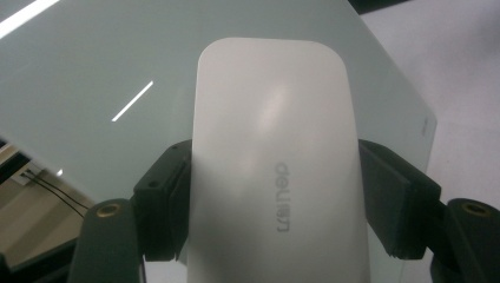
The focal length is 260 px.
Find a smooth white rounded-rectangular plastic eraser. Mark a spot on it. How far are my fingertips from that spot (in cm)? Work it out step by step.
Where the fingertips would meet: at (271, 158), depth ≈ 11.4 cm
Smooth white rounded-rectangular plastic eraser: at (278, 223), depth ≈ 7.7 cm
Forward = object depth − fingertip depth = 7.7 − 11.4 = -3.7 cm
Right of the fingertips ≈ -0.1 cm
Down from the fingertips ≈ 1.7 cm
Distance = √(forward² + right² + down²) = √((-3.7)² + (-0.1)² + 1.7²) = 4.1 cm
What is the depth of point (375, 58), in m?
0.203
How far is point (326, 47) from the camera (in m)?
0.099
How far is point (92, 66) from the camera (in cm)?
11.0
